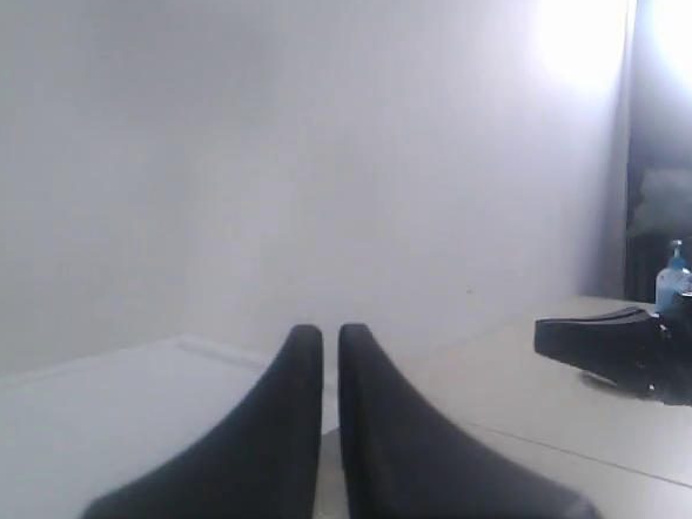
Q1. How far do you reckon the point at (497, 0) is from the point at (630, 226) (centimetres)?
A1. 93 centimetres or so.

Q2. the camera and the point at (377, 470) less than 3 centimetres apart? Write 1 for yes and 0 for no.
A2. 0

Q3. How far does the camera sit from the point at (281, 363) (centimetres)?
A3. Roughly 9 centimetres from the viewpoint.

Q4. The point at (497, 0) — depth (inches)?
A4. The point at (497, 0) sits about 40 inches away.

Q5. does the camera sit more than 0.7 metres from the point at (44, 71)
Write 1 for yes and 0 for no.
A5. 0

